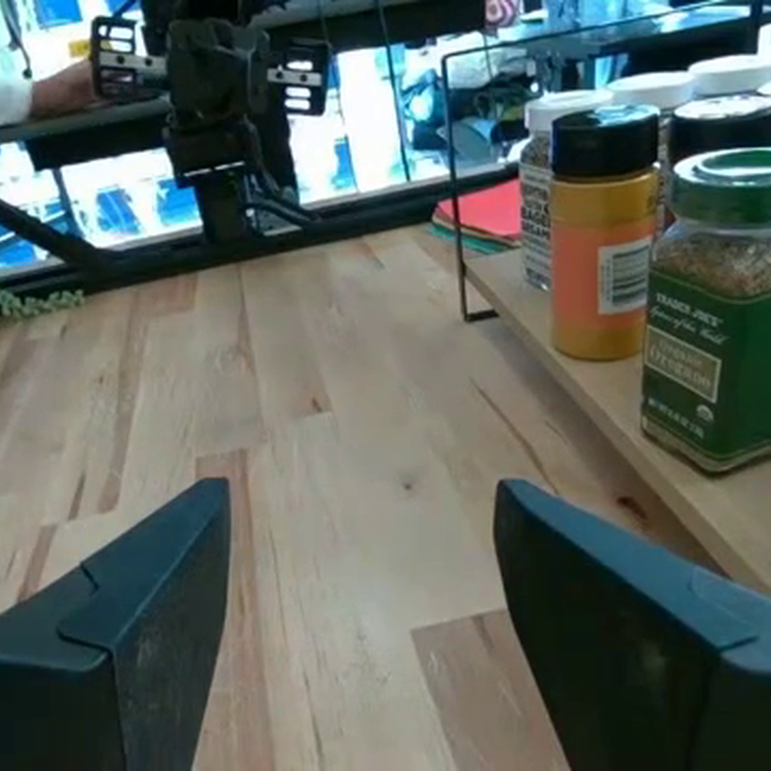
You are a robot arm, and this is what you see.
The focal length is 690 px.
Which way is the orange jar near <605, 140> from the fingertips, left or right, and how far (centimetres)?
Answer:
Right 11.8 cm.
what's the side-to-side gap from the fingers to the small spice jar near <744, 264>
[centimetres]
Answer:
Right 12.9 cm.
Distance the end effector must still advance to come level with the orange jar near <605, 140> (centimetres)?
Answer:
Roughly 21.5 cm.
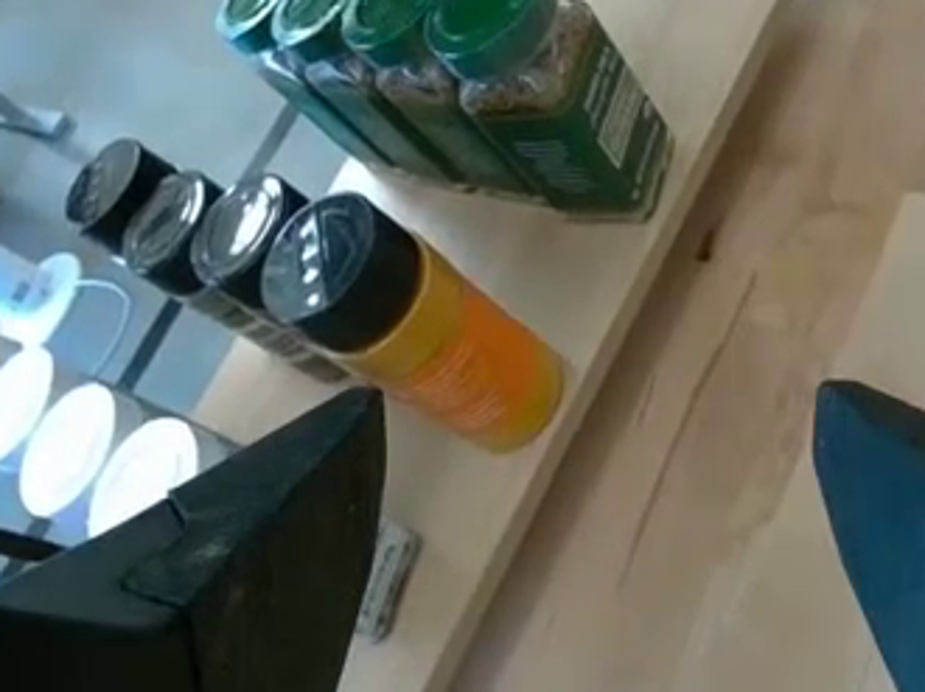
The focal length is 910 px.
Which way is the small jar near <306, 26> from the fingertips, left or right, and how far (centimetres)?
Answer:
Left 8.7 cm.
what's the side-to-side gap from the fingers to the black lid near <343, 264>
[centimetres]
Answer:
Left 5.7 cm.
Distance the end effector must still advance to come level with the green-lidded jar near <553, 99> (centimetres)?
Answer:
Roughly 20.2 cm.
